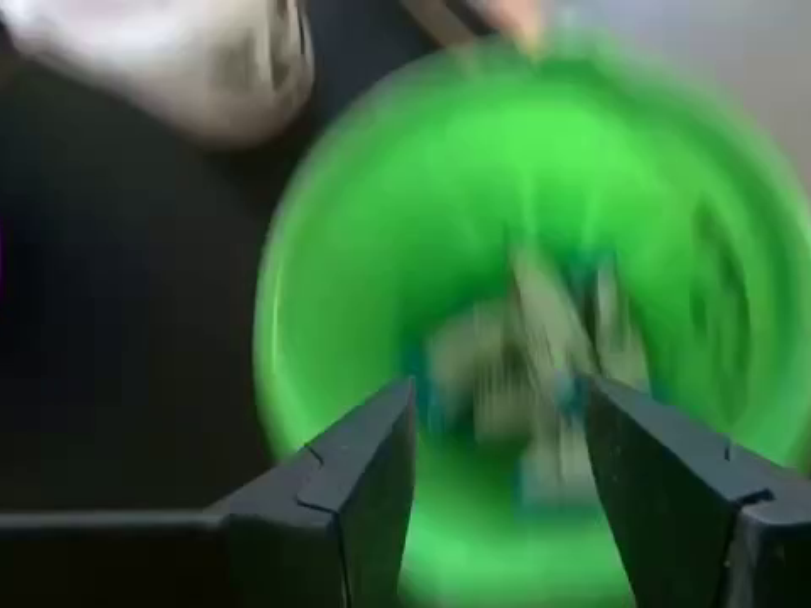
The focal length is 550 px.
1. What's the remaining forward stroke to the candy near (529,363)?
In the gripper's forward direction, the gap from the tips to the candy near (529,363) measures 12.5 cm.
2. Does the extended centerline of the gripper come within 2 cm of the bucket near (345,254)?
no
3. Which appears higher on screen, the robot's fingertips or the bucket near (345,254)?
In the image, the bucket near (345,254) appears higher than the robot's fingertips.
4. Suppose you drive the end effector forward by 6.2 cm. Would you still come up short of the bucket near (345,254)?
yes
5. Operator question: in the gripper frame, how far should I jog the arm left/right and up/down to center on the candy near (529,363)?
In the gripper frame, pointing the fingers straight at the candy near (529,363) calls for a shift of 2.1 cm to the right and 5.5 cm down.
